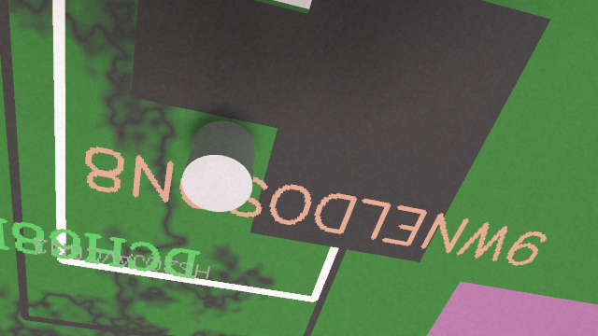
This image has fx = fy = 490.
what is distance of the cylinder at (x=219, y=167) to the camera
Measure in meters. 0.151 meters
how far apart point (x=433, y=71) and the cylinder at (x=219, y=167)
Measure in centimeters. 7.5 centimeters
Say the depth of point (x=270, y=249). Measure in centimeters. 19.9 centimeters
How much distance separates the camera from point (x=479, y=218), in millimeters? 193 millimeters
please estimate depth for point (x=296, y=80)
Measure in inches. 6.2 inches
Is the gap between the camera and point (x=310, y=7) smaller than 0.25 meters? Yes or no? Yes
